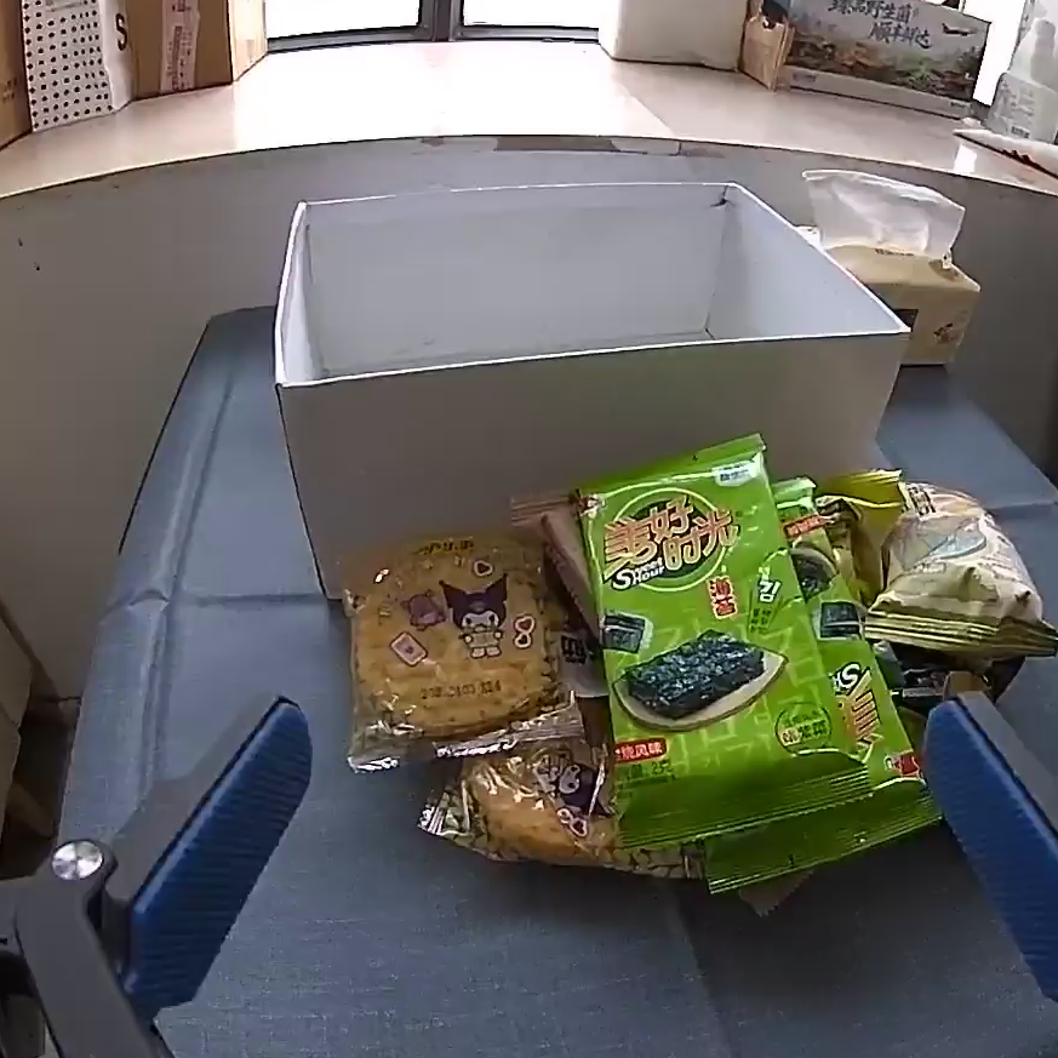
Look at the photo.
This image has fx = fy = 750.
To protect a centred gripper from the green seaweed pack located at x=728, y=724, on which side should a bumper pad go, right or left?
Right
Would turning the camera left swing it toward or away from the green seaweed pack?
Away from
